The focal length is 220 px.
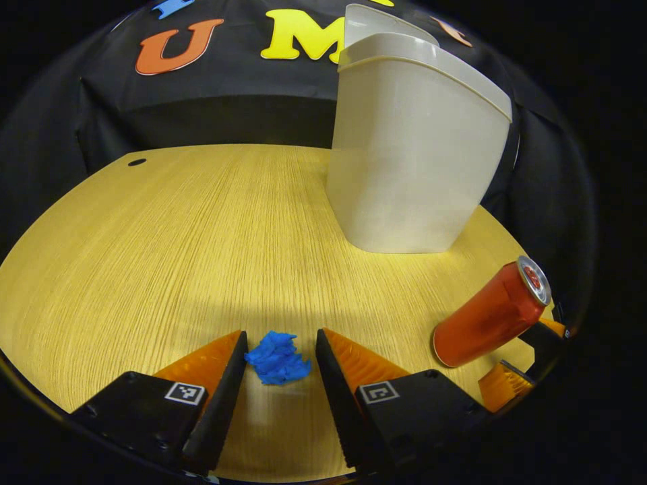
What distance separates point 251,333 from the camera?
0.482ft

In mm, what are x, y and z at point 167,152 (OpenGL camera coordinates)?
(-425, 301, -443)

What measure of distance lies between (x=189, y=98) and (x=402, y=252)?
0.68 m

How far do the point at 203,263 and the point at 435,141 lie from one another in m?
0.27

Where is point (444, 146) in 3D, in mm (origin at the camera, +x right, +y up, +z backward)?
(118, 100, -161)

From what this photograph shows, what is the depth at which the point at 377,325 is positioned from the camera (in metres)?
0.18

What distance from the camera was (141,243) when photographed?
192mm

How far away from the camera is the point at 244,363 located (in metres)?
0.12

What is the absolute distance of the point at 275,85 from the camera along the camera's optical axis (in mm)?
434

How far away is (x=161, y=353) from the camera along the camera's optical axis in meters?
0.11

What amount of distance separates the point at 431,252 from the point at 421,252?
0.02 meters

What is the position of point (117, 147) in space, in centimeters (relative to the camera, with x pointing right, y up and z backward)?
(-63.2, 36.8, -38.2)

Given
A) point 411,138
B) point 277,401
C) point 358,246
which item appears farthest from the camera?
point 358,246

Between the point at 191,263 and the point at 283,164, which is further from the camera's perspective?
the point at 283,164

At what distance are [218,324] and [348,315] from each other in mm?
111

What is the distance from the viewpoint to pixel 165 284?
0.529 ft

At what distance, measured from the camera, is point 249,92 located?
43.3cm

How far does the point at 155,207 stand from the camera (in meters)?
0.25

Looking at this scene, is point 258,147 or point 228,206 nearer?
point 228,206

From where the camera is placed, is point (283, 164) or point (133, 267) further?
point (283, 164)

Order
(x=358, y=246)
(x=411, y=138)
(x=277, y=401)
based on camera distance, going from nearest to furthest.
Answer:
(x=277, y=401) < (x=411, y=138) < (x=358, y=246)

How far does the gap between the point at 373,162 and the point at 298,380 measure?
211 millimetres

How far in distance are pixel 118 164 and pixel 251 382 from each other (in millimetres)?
697
